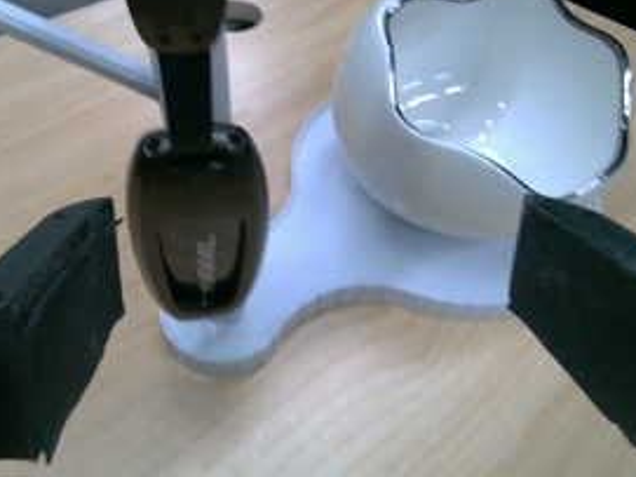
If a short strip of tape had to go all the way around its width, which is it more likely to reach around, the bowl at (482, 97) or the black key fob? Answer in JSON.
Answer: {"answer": "the black key fob"}
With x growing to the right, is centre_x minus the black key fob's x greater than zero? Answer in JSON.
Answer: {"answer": "yes"}
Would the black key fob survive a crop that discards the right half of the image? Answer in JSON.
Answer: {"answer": "yes"}
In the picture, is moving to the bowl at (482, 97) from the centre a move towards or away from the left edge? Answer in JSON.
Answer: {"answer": "away from"}
